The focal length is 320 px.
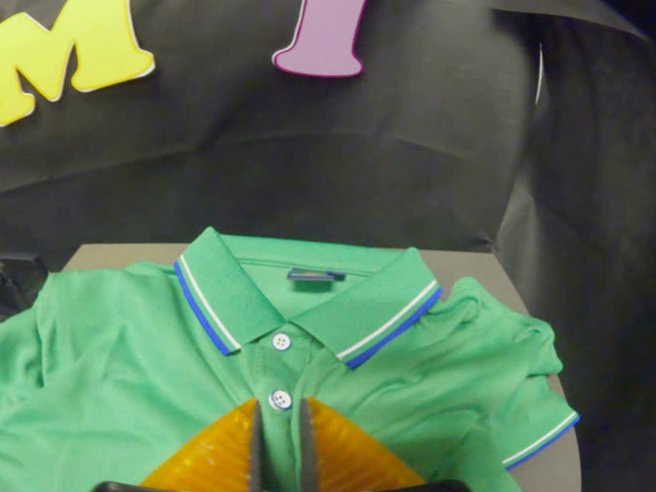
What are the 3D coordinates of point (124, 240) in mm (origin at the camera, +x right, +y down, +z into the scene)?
(-428, -26, 586)

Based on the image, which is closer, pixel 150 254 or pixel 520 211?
pixel 150 254

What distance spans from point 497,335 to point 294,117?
0.473 metres

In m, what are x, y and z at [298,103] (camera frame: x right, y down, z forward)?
(-0.040, -0.268, 0.473)

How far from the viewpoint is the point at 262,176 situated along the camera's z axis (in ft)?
1.826

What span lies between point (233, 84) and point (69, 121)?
0.990 feet

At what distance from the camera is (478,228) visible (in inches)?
24.19

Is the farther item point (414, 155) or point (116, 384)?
point (414, 155)

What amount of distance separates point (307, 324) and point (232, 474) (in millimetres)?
86

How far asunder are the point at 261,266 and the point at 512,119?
54.9 centimetres

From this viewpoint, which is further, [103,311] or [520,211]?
[520,211]

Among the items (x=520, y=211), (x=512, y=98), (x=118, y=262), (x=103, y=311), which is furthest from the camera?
(x=520, y=211)

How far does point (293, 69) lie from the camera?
0.429 meters

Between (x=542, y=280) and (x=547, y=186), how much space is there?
192 millimetres

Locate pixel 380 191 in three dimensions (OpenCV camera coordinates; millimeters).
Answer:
(98, -117, 580)

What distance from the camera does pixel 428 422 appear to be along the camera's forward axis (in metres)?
0.108

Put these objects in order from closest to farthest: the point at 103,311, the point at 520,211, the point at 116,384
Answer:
1. the point at 116,384
2. the point at 103,311
3. the point at 520,211

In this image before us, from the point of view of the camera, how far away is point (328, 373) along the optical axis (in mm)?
131

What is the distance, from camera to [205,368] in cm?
12.7

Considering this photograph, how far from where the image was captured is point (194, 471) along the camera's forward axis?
0.064m

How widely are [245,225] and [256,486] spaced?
0.587 m

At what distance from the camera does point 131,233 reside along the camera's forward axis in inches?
22.79

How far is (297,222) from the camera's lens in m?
0.626
